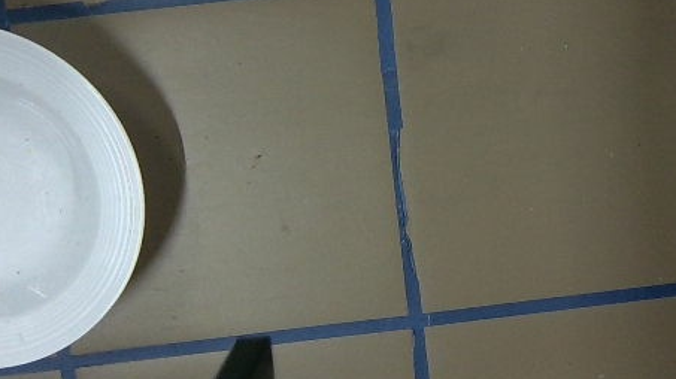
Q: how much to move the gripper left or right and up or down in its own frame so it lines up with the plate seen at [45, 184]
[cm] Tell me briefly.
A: Move 26.6 cm left and 3.2 cm down.
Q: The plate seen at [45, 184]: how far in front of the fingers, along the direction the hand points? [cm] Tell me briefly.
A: Approx. 29.5 cm.
